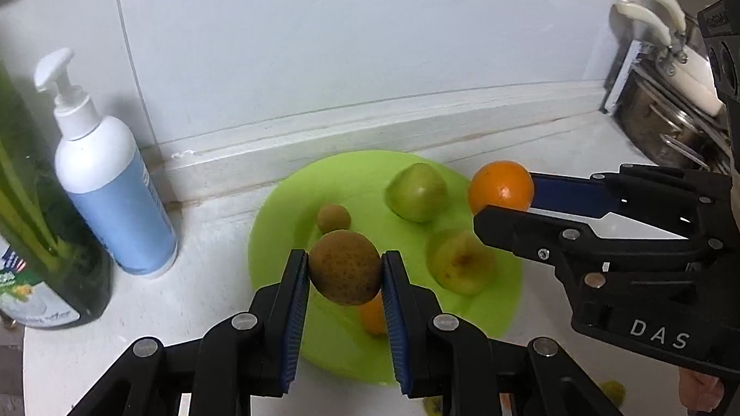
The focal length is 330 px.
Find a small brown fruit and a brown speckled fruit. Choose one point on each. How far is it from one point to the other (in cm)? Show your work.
Small brown fruit: pixel (333, 214), depth ~ 26.2 cm
Brown speckled fruit: pixel (344, 267), depth ~ 10.7 cm
Gap in the image plane ~ 0.8 cm
Depth gap = 26.2 - 10.7 = 15.5 cm
Distance = sqrt(gap in the image plane**2 + depth gap**2) = sqrt(0.8**2 + 15.5**2) = 15.5 cm
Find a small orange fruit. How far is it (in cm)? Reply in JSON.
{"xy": [373, 314], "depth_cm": 20.0}
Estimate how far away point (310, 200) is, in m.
0.288
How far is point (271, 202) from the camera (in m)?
0.276
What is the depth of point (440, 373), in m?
0.065
